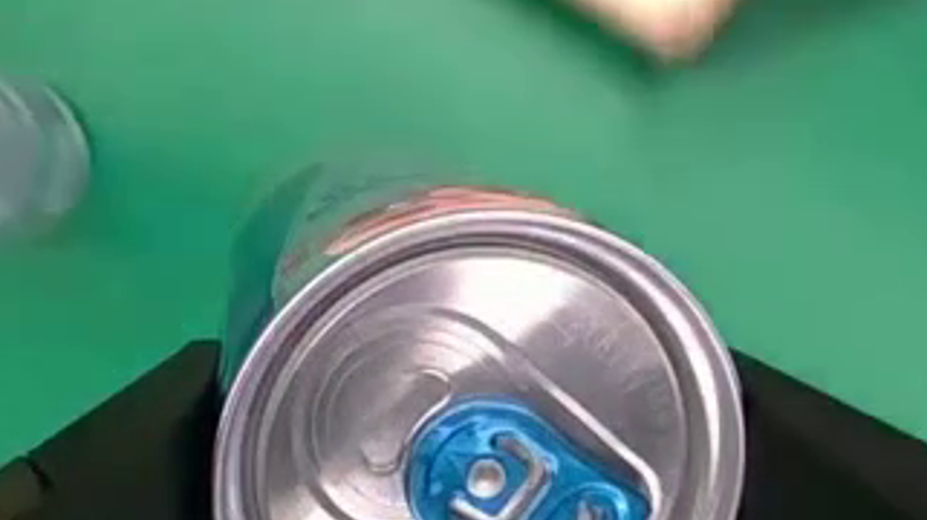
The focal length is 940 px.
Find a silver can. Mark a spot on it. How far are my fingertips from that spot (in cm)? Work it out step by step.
Where the fingertips would meet: pixel (464, 384), depth ≈ 10.9 cm
Silver can: pixel (477, 460), depth ≈ 8.7 cm
Forward = object depth - fingertip depth = 8.7 - 10.9 = -2.2 cm
Right of the fingertips ≈ -0.1 cm
Down from the fingertips ≈ 0.3 cm
Distance = √(forward² + right² + down²) = √((-2.2)² + (-0.1)² + 0.3²) = 2.2 cm
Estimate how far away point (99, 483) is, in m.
0.070
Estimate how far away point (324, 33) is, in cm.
34.0
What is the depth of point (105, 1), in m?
0.345
